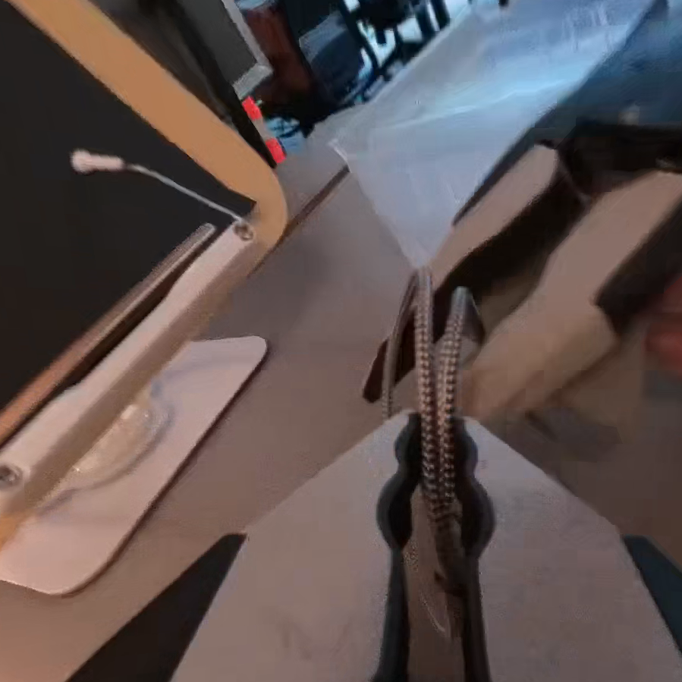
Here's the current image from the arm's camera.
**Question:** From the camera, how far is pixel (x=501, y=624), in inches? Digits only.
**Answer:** 2.8

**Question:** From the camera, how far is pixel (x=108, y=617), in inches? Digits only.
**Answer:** 12.8

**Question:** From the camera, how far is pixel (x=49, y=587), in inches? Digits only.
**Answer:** 14.4

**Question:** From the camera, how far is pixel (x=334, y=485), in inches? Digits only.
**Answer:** 4.1

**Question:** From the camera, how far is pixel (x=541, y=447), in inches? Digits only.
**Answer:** 10.5

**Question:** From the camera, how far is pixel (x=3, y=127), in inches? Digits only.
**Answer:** 15.2

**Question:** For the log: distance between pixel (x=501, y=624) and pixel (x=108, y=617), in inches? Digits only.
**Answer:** 12.3

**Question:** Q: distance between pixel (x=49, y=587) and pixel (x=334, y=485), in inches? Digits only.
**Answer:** 13.1

